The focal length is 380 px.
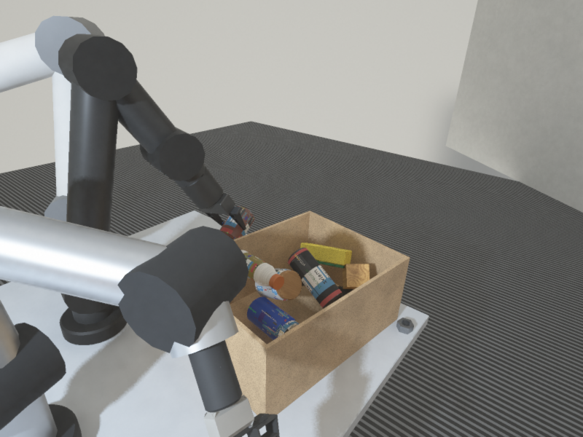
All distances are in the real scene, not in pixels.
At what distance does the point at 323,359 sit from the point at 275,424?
27.0cm

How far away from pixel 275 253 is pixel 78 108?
52.8 centimetres

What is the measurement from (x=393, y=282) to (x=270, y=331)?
0.275m

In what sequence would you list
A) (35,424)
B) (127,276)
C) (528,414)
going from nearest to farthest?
(127,276) → (35,424) → (528,414)

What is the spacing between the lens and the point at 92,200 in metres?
0.703

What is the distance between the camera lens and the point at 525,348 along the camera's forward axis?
2.089m

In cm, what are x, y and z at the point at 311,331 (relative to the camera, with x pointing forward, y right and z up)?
(64.5, 3.4, -19.1)

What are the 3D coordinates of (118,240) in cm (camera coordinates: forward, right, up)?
(42.6, -19.2, -2.5)

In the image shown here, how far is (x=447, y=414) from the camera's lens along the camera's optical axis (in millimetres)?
1708

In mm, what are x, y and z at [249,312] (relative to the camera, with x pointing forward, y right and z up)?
(832, -91, -205)

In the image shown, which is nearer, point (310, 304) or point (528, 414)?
point (310, 304)

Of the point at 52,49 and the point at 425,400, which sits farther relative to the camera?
the point at 425,400

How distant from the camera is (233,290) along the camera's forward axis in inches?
17.63

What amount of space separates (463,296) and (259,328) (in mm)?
2058

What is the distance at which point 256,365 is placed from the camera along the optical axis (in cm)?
61.0

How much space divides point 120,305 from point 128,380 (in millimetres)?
380

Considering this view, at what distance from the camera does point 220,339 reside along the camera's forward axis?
409 mm

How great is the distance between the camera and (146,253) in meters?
0.419

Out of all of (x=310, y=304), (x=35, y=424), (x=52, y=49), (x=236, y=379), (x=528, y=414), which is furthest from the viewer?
(x=528, y=414)

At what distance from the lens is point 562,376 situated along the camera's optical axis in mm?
1922

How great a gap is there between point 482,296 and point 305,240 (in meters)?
1.937

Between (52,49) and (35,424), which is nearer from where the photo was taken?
(35,424)

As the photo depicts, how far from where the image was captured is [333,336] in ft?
2.316
